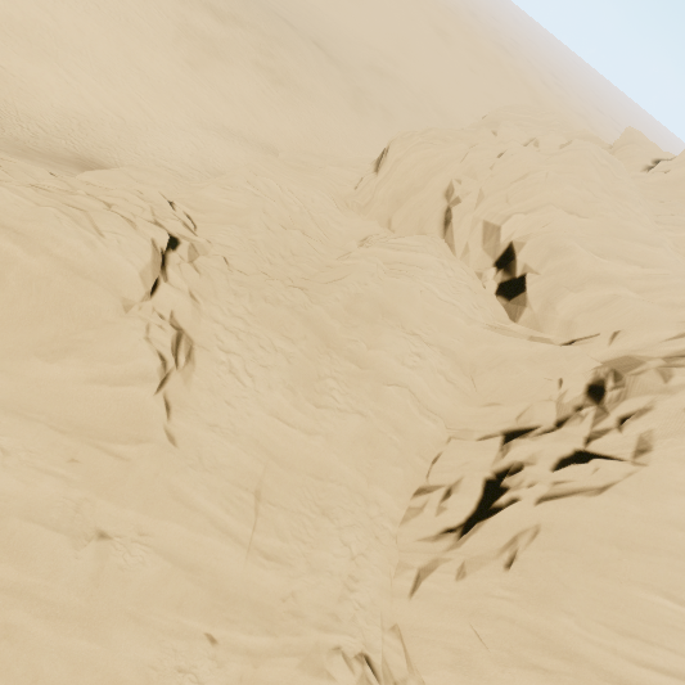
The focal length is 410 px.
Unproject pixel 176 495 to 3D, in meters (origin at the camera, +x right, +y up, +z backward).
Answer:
(-4.06, -3.71, -10.25)

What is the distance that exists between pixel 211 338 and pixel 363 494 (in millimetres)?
7185

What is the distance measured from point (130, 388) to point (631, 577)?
1404cm

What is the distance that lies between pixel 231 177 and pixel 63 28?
27074 millimetres

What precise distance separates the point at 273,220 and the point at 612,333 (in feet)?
47.2

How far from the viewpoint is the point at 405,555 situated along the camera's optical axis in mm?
13927

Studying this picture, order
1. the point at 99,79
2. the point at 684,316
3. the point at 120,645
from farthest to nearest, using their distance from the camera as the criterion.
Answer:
the point at 99,79 > the point at 684,316 > the point at 120,645

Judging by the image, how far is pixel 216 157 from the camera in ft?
114

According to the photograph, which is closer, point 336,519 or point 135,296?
point 135,296

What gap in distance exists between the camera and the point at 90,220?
1059 cm

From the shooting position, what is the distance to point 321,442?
13.6 m

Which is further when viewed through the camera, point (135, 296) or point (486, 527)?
point (486, 527)

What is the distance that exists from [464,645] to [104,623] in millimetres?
9259

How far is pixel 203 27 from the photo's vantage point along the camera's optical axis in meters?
39.6

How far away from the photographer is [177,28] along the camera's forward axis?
1463 inches

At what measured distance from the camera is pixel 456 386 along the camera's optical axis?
17.0 metres

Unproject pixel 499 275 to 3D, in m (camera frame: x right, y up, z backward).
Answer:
(7.32, 3.17, -19.15)

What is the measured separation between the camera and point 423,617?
12.6 m

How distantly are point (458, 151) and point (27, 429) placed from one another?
21364 millimetres

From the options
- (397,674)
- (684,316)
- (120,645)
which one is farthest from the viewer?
(684,316)

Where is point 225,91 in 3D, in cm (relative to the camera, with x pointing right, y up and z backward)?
(-1142, 2453, -3859)

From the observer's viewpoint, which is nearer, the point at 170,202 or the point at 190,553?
the point at 190,553

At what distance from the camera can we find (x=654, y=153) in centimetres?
2745
